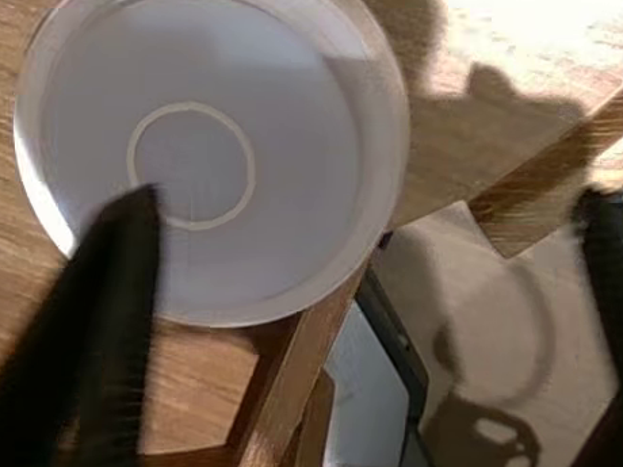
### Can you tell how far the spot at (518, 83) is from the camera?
Approx. 0.212 m

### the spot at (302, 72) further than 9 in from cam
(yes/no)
No

